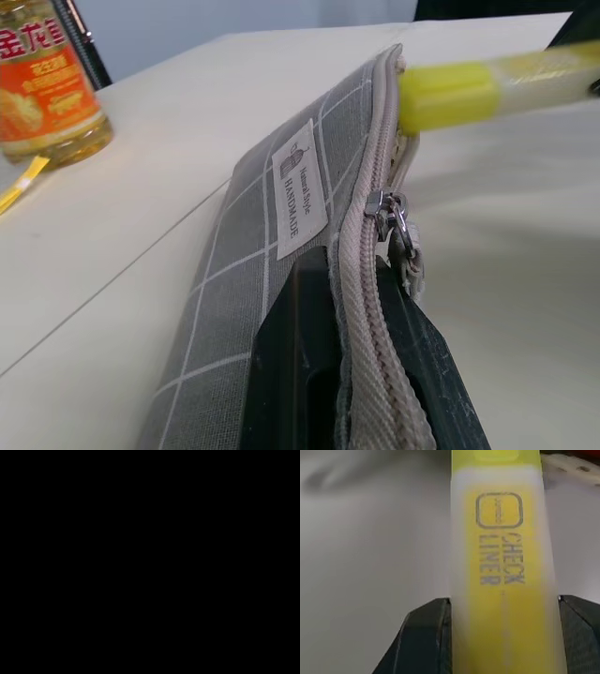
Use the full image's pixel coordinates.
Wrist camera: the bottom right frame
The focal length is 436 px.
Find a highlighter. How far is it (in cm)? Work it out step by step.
Pixel: (507, 632)
Endpoints: (453, 585), (554, 582)
Apparent size = sqrt((554 - 453)^2 + (585 - 582)^2) = 101 px
Real size: about 2.2 cm
Distance = focal length * real size / apparent size = 436 * 2.2 / 101 = 9.5 cm
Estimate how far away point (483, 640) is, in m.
0.09
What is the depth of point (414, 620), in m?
0.08
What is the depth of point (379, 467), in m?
0.22
